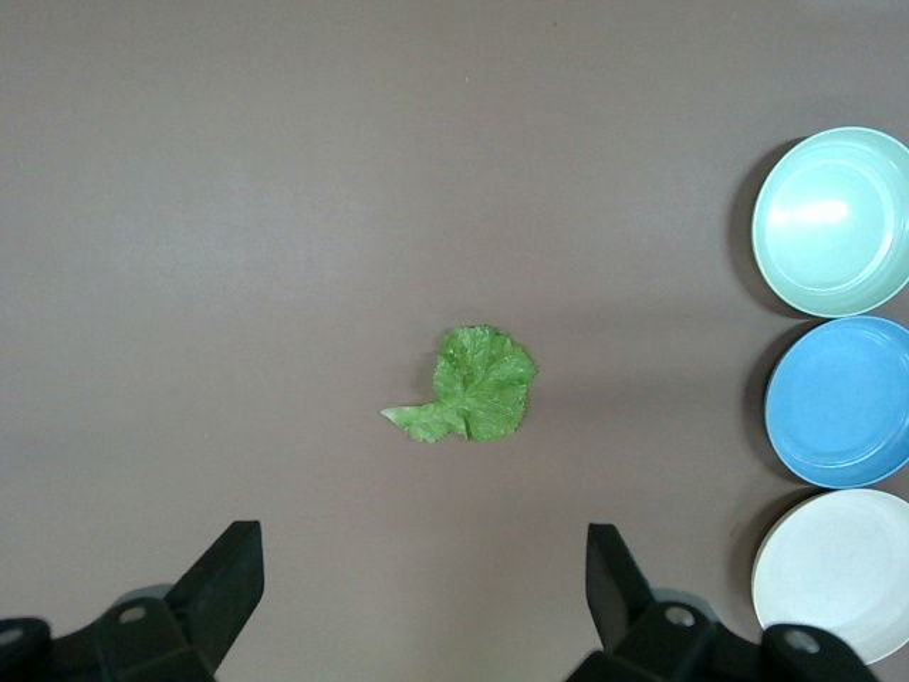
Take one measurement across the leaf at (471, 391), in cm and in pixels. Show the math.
Physical size ≈ 14.3 cm
Edges: (431, 441), (513, 341)
Apparent size = √((513 − 431)² + (441 − 341)²) = 129 px
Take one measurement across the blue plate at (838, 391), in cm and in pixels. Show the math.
Physical size ≈ 19.6 cm
Edges: (837, 320), (837, 488)
Apparent size = 488 − 320 = 168 px
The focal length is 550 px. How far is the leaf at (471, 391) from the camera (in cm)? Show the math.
Depth = focal length × physical size ÷ apparent size = 550 × 14.3 ÷ 129 = 61.0 cm
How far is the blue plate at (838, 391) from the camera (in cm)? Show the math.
Depth = focal length × physical size ÷ apparent size = 550 × 19.6 ÷ 168 = 64.2 cm
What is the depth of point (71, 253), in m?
0.572
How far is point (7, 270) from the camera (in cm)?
57.1
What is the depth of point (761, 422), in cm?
63.7
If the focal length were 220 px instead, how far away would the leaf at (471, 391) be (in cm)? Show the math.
Depth = focal length × physical size ÷ apparent size = 220 × 14.3 ÷ 129 = 24.4 cm
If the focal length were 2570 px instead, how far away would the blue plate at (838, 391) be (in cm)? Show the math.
Depth = focal length × physical size ÷ apparent size = 2570 × 19.6 ÷ 168 = 299.8 cm
